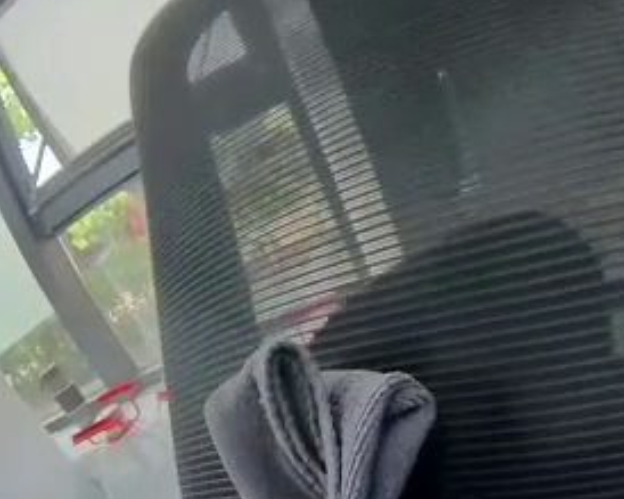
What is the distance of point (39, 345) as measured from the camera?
1.195 m

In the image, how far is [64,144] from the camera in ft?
3.821

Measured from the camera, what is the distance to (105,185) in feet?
3.412

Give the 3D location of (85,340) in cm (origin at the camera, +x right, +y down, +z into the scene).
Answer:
(-80.8, 28.4, 110.1)

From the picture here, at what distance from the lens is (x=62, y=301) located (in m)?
1.072

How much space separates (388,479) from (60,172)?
1.280 meters

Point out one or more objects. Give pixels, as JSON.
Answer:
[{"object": "cloth", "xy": [333, 427]}]

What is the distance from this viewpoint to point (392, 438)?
0.085 meters

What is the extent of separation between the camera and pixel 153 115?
0.774 ft

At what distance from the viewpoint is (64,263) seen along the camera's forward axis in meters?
1.109

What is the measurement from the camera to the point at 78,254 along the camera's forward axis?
1139mm

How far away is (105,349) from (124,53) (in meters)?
1.016

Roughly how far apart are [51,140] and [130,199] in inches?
17.56

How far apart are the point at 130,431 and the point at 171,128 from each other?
736mm

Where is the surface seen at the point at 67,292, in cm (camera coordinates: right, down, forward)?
(-85.1, 11.3, 109.2)
